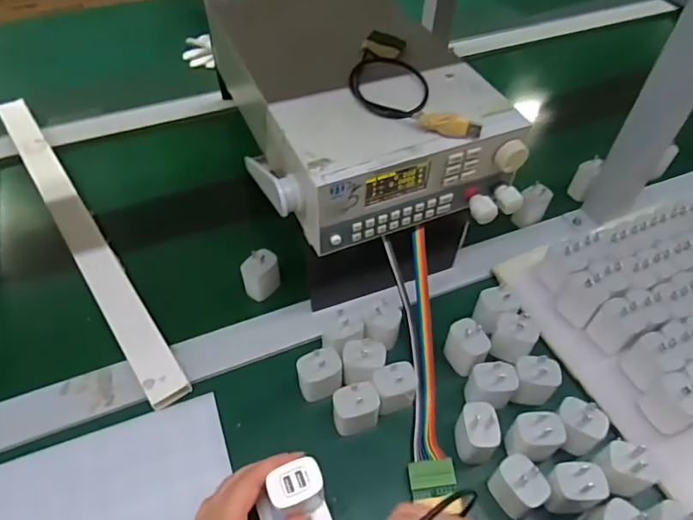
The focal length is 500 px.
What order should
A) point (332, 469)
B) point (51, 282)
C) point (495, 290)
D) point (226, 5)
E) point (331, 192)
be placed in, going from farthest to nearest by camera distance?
point (51, 282), point (226, 5), point (495, 290), point (332, 469), point (331, 192)

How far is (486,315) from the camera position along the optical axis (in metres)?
0.516

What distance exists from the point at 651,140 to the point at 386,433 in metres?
0.428

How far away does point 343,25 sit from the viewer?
632 mm

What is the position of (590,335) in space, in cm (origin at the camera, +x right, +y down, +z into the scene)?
(26.0, 8.0, 52.7)

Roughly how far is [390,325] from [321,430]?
0.123 metres

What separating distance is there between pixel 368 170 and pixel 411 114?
7.5 centimetres

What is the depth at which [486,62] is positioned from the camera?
5.859 ft

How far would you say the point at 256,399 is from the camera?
493 mm

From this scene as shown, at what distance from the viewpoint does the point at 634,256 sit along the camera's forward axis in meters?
0.536

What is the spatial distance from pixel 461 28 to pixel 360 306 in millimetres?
1148

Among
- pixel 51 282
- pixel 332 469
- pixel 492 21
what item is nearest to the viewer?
pixel 332 469

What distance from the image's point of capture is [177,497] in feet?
1.422

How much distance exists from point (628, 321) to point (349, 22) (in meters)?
0.476

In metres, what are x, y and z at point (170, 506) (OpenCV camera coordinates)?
(-0.152, 0.213, 0.429)

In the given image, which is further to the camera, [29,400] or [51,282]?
[51,282]

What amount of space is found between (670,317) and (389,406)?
11.72 inches

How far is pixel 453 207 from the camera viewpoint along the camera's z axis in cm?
49.0

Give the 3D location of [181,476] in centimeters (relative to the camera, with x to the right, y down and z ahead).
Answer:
(-14.8, 19.4, 44.4)

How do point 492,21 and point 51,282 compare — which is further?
point 492,21

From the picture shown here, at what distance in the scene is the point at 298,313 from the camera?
53.9 cm

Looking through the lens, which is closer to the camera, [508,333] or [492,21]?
[508,333]

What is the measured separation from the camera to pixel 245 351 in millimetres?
513
